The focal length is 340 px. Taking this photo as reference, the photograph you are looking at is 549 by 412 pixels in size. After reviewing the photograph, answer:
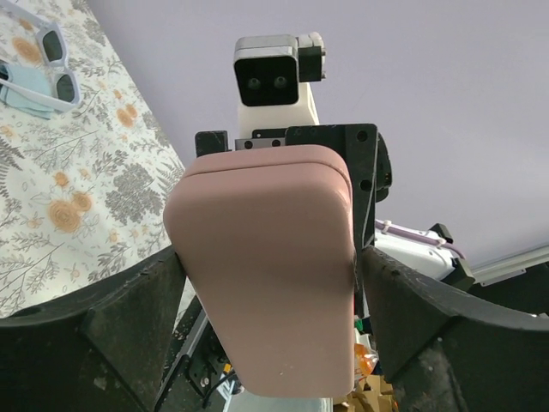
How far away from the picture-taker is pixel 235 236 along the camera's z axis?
0.12 m

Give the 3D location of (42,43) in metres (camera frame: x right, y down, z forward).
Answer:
(-0.362, -0.257, 0.514)

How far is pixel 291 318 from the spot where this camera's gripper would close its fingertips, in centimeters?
3.2

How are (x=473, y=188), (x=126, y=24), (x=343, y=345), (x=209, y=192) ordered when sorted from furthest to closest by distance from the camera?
(x=473, y=188) > (x=126, y=24) > (x=343, y=345) > (x=209, y=192)

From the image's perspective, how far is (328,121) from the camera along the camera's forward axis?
2.461 feet

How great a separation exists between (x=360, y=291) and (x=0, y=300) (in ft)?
1.17

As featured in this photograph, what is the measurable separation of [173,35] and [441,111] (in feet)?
1.97

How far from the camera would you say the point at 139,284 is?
0.10 meters

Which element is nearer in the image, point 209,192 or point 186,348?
point 209,192

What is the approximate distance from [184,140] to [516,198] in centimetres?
79.7

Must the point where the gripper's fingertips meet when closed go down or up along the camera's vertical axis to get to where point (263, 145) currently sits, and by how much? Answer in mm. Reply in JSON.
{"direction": "up", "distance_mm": 65}

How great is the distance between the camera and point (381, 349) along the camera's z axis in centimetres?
11.8

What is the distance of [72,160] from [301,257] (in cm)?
47.9

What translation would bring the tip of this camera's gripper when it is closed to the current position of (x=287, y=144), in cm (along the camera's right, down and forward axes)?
(1.0, -6.4, 8.4)

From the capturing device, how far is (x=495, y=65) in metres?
0.67

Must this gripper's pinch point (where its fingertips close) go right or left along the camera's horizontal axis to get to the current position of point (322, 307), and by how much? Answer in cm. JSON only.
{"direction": "right", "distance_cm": 2.3}

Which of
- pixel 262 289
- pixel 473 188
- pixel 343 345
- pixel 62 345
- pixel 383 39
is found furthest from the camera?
pixel 473 188

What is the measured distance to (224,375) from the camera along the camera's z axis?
23.39 inches

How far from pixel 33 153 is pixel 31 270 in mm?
160

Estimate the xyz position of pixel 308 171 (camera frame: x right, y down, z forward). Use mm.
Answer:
(11, -13, 112)

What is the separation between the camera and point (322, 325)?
0.15 meters

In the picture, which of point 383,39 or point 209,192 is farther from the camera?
point 383,39

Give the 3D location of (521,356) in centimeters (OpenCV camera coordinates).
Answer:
(3.8, 2.3, 5.1)

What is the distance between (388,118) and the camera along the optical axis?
2.405ft

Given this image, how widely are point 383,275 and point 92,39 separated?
75.7 centimetres

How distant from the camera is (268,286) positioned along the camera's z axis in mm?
137

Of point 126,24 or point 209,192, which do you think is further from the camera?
point 126,24
